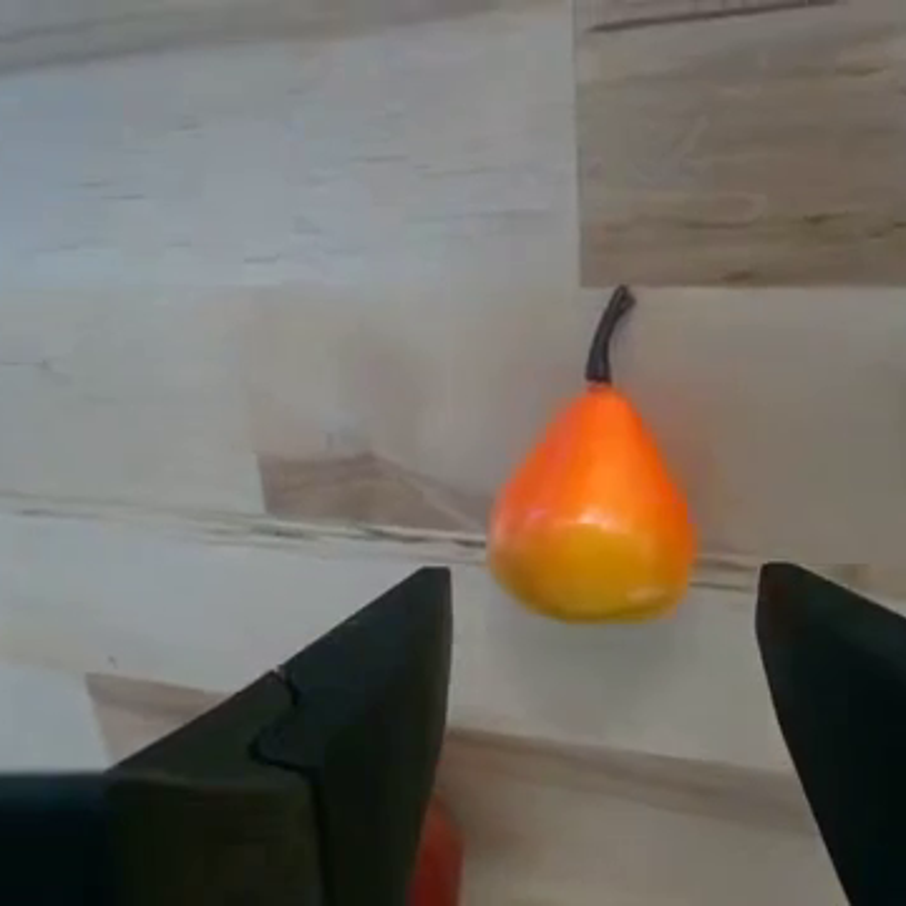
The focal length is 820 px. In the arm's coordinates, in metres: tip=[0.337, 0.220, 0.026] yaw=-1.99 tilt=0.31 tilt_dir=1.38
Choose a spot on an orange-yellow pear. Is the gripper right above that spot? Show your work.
Orange-yellow pear: pixel (590, 532)
Spot straight below the gripper: (628, 574)
Offset right in the image ≈ -0.006 m
Offset up in the image ≈ 0.006 m
Image right, in the arm's axes = (cos(yaw), sin(yaw)) = (cos(-1.99), sin(-1.99)) = (-0.407, -0.913)
Image up, in the arm's axes = (-sin(yaw), cos(yaw)) = (0.913, -0.407)
Move = offset right × image right + offset up × image up = -0.006 × (-0.407, -0.913) + 0.006 × (0.913, -0.407) = (0.008, 0.003) m
New position = tip + move = (0.337, 0.220) + (0.008, 0.003) = (0.345, 0.223) m
Length of the move = √(0.008² + 0.003²) = 0.009 m
Lined up (within 0.02 m)? 0.009 < 0.02, so yes
